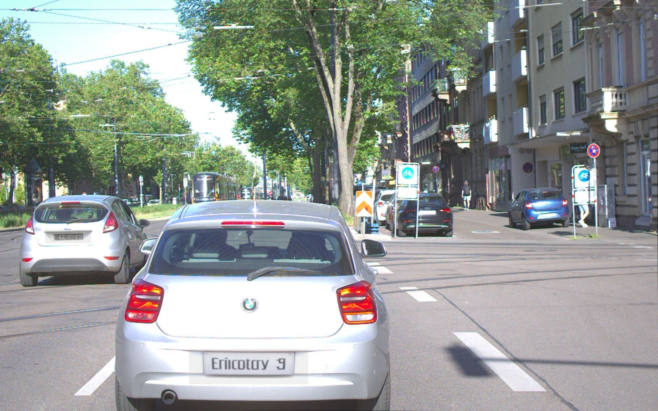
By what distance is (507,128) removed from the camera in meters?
66.2

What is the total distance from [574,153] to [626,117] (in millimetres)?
10417

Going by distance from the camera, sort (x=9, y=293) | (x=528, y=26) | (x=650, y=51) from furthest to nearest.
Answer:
(x=528, y=26) → (x=650, y=51) → (x=9, y=293)

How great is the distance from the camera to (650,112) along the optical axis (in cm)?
3776

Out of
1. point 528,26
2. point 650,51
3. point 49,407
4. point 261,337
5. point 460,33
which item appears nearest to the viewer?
point 261,337

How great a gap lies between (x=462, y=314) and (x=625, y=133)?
29.4 metres

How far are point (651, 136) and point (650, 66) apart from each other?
2267mm

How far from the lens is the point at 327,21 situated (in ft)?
179

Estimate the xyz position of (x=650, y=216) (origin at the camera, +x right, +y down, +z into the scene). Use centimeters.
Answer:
(1074, 52, 3901)

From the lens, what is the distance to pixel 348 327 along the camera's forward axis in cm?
674

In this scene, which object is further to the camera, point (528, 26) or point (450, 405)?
point (528, 26)

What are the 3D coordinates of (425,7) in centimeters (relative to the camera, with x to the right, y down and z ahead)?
(383, -745, 4540)

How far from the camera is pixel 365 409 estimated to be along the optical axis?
6774 millimetres

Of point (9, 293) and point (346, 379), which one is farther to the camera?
point (9, 293)

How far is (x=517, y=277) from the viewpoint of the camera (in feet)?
61.7

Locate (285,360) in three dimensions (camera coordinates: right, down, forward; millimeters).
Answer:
(-231, 891, 6595)

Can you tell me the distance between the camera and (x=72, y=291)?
17.4 metres

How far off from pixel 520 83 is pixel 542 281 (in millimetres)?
45341

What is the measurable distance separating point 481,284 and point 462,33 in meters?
31.7

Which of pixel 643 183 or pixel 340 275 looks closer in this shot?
pixel 340 275

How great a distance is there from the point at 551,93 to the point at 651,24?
16.1 m

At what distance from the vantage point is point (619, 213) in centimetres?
4150

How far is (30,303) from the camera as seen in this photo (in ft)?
51.3
